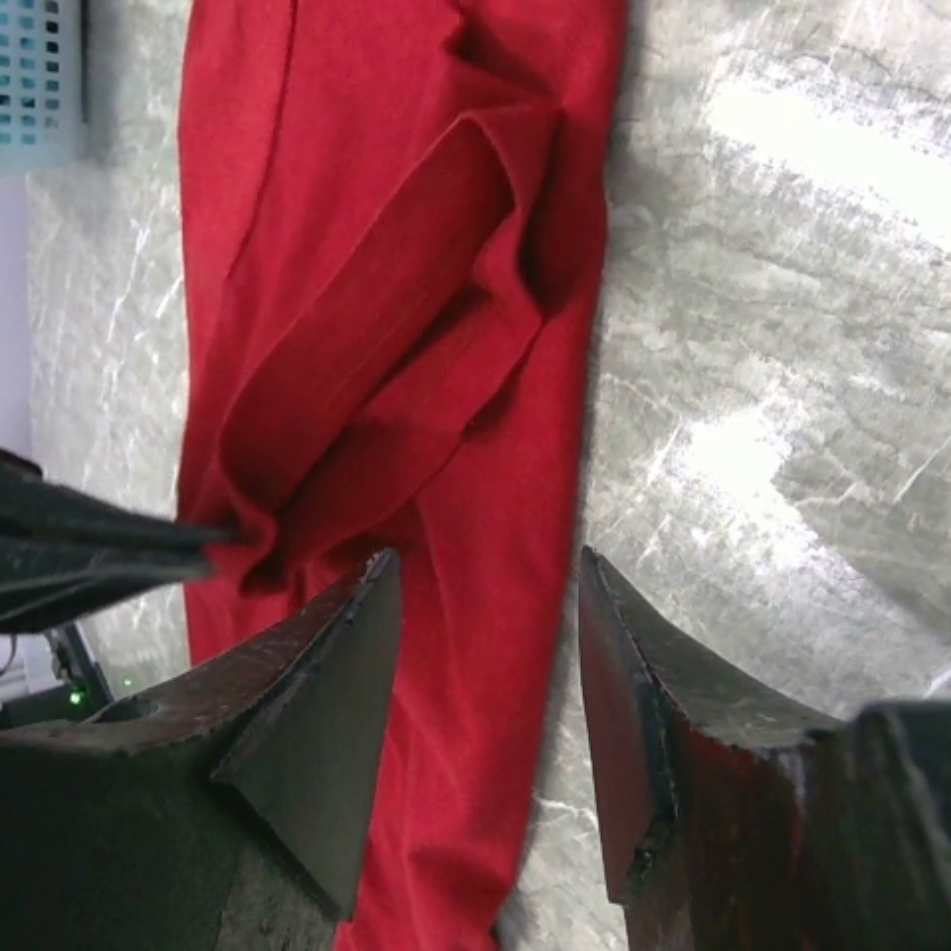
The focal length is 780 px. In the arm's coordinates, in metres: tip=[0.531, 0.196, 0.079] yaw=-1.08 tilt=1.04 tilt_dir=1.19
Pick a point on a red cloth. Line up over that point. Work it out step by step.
Red cloth: at (448, 236)
Spot straight below the gripper: (675, 522)
Offset right in the picture ≈ -0.051 m
Offset up in the picture ≈ 0.069 m
Picture right, in the arm's axes = (cos(yaw), sin(yaw)) = (cos(-1.08), sin(-1.08)) = (0.471, -0.882)
Picture up, in the arm's axes = (-sin(yaw), cos(yaw)) = (0.882, 0.471)
Move = offset right · picture right + offset up · picture up = -0.051 · (0.471, -0.882) + 0.069 · (0.882, 0.471) = (0.037, 0.077) m
New position = tip + move = (0.531, 0.196) + (0.037, 0.077) = (0.568, 0.273) m
Length of the move = √(0.037² + 0.077²) = 0.085 m
Lined up before moving (within 0.02 m)? 0.085 ≥ 0.02, so no
